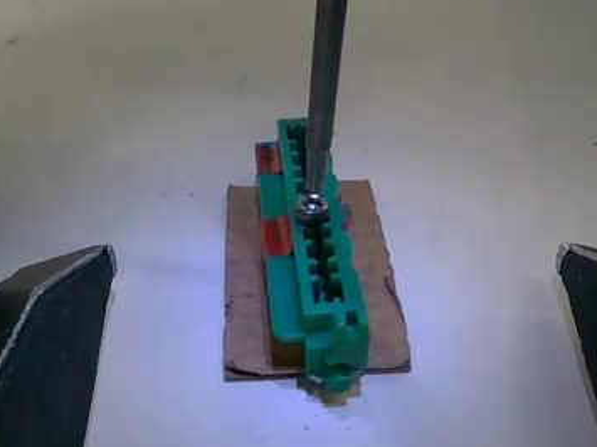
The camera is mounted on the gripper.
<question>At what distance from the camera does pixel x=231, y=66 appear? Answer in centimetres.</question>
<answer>The depth of pixel x=231, y=66 is 14.7 centimetres.</answer>
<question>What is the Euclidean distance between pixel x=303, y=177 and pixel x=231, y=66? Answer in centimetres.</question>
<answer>A string stretched from pixel x=303, y=177 to pixel x=231, y=66 would measure 5.5 centimetres.</answer>
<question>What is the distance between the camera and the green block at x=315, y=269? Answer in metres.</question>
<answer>In camera coordinates, the green block at x=315, y=269 has a depth of 0.093 metres.</answer>
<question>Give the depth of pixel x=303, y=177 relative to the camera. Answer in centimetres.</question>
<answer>Pixel x=303, y=177 has a depth from the camera of 10.2 centimetres.</answer>
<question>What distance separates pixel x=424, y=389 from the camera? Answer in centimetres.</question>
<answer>From the viewpoint of this photo, pixel x=424, y=389 is 9.4 centimetres away.</answer>
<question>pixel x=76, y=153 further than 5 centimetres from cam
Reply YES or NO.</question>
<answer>YES</answer>
